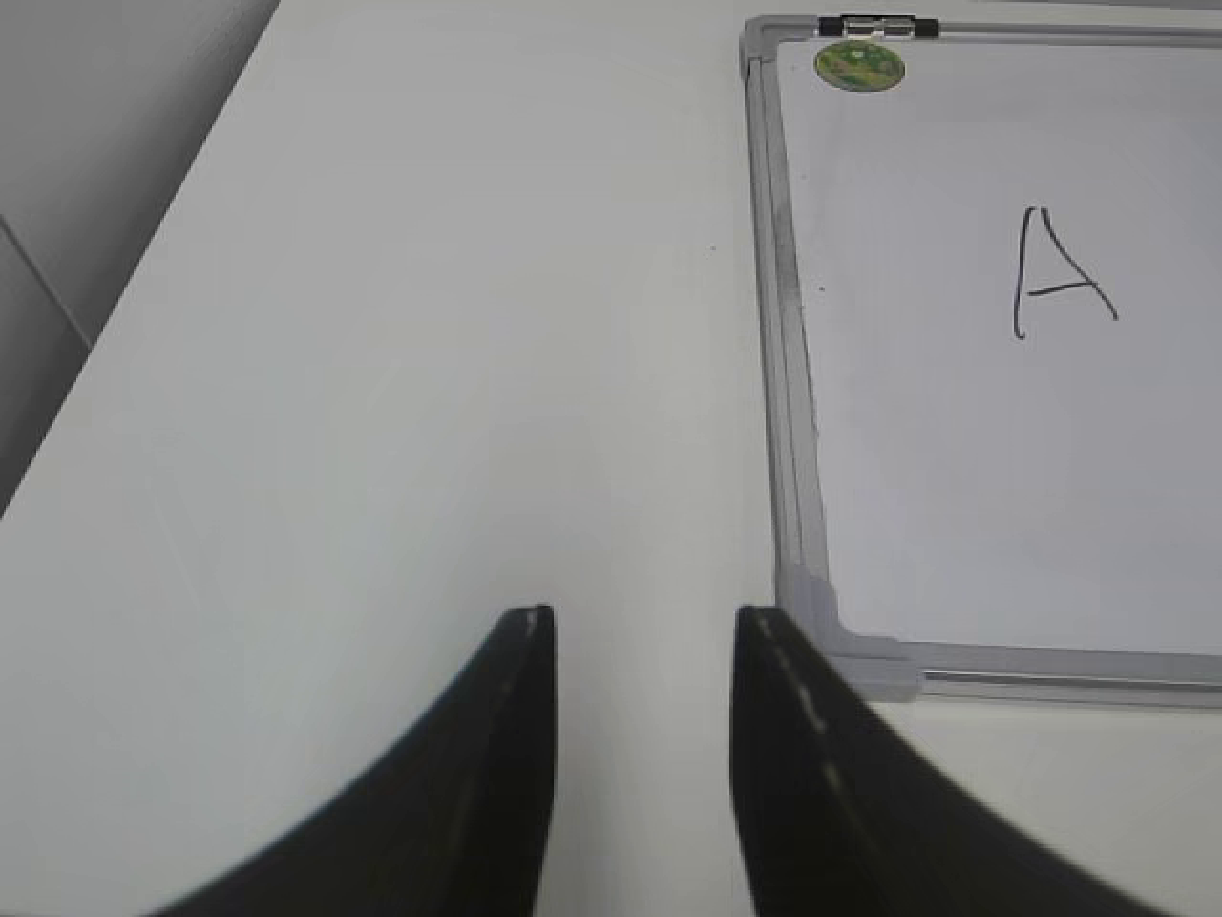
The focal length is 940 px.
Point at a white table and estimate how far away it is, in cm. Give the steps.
Position in the image: (421, 344)
Edge pixels: (39, 458), (764, 458)
Size in pixels = 764 − 39 = 725 px
Real size ≈ 31.7 cm
Depth = focal length × real size / size in pixels = 940 × 31.7 / 725 = 41.1 cm
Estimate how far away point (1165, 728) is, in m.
0.34
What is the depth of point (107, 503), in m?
0.40
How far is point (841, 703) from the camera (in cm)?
9.3
